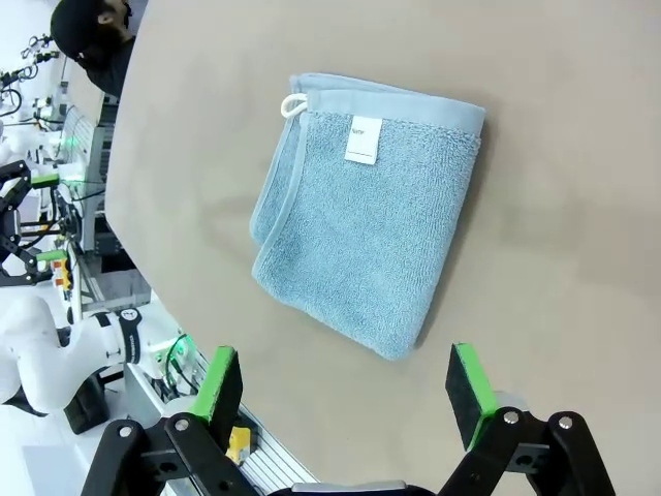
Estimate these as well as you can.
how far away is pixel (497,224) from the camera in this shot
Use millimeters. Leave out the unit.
227

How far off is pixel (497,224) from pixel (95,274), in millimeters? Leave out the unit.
2674

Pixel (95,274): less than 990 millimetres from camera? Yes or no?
no

